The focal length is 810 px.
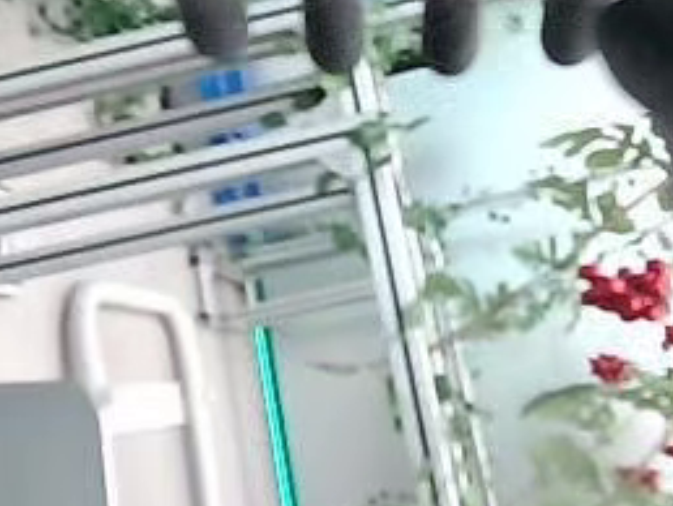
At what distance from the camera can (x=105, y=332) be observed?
1620 mm

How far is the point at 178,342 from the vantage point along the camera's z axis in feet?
6.240

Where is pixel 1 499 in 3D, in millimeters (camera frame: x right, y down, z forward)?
(-200, 150, 520)

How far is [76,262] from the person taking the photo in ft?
4.164

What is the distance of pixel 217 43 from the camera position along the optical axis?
16.4cm

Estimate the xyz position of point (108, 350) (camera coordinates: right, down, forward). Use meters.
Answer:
(-0.427, 0.188, 1.615)

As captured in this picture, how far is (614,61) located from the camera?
76 mm

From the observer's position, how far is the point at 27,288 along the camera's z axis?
139.4 cm

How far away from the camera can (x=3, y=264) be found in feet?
4.127

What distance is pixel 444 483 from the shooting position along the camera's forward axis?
0.775 metres

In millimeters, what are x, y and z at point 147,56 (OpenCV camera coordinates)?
(-206, -219, 956)

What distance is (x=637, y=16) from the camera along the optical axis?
70 mm
